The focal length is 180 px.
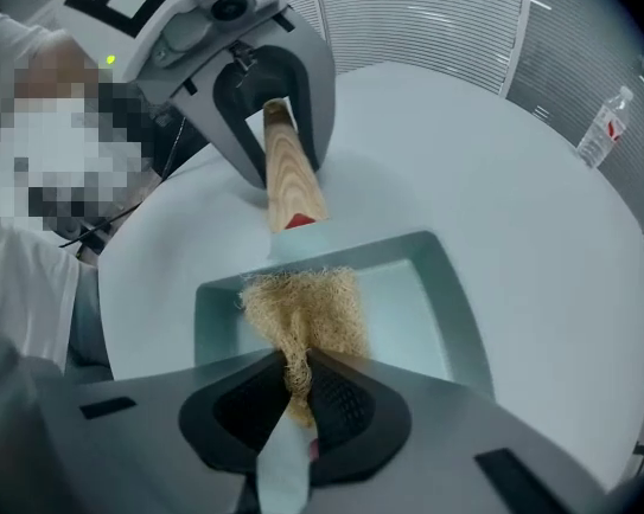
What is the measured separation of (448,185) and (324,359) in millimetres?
200

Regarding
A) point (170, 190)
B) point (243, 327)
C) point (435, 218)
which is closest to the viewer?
point (243, 327)

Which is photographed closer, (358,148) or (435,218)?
(435,218)

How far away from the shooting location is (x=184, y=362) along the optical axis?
0.117m

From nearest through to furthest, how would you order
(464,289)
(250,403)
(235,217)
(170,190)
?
(250,403)
(464,289)
(235,217)
(170,190)

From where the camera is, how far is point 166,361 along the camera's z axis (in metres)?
0.118

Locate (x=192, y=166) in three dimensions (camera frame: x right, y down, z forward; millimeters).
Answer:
(-235, -172, 264)

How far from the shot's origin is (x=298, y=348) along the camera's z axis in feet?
0.327

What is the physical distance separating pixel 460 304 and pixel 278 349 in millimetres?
112

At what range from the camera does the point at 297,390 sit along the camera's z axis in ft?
0.306

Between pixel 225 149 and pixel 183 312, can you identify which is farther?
pixel 183 312

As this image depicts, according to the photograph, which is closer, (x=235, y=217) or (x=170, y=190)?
(x=235, y=217)

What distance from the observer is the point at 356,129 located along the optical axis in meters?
0.225

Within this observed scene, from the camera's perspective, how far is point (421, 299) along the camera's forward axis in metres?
0.118

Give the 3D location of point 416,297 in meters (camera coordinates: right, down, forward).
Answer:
(0.067, 0.028, 0.119)

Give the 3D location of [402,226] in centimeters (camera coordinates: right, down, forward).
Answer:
(7.0, -2.6, 14.9)

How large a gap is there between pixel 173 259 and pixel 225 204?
9.3 cm

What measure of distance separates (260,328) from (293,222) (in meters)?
0.070

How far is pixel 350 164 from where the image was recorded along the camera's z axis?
0.632ft

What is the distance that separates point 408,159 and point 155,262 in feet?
1.095

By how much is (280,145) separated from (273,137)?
1.2cm

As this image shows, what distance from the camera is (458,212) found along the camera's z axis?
14.9 centimetres

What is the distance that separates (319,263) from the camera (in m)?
0.120
